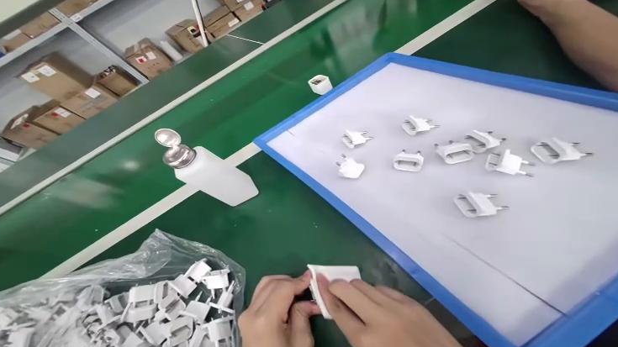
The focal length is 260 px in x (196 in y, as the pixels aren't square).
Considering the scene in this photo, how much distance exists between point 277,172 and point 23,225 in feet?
2.487

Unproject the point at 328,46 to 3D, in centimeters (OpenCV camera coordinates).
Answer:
(11.9, -101.9, 149.4)

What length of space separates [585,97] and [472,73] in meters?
0.135

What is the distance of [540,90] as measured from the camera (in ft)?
1.296

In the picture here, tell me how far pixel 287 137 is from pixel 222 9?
3248mm

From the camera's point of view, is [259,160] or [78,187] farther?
[78,187]

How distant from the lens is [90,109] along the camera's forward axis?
2.419 m

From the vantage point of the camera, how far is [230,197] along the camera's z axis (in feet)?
1.406

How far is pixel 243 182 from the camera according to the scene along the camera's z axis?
0.441 metres

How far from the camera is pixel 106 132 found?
1.096 meters

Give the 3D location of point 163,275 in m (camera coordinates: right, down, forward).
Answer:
(-0.223, 0.202, 0.406)

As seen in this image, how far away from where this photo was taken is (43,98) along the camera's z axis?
2.359m

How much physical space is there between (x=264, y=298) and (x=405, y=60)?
0.546 meters

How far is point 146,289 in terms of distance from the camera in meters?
0.381

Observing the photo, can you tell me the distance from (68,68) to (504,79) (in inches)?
134.51

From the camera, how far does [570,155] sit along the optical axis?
12.52 inches

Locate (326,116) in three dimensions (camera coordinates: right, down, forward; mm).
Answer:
(31, -139, 480)

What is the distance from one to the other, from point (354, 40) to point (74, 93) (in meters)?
2.894

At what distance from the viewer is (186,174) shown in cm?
33.6
